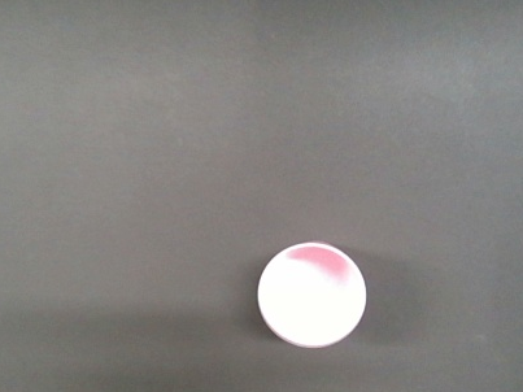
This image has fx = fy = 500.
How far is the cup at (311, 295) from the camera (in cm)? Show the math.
True span ≈ 8.1 cm
Opposite edges: (257, 295), (366, 295)
Span in the image = 366 − 257 = 109 px
Depth = focal length × true span ÷ span in the image = 500 × 8.1 ÷ 109 = 37.2 cm
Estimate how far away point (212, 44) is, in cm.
41.8
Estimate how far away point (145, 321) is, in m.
0.47
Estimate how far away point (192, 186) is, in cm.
43.9
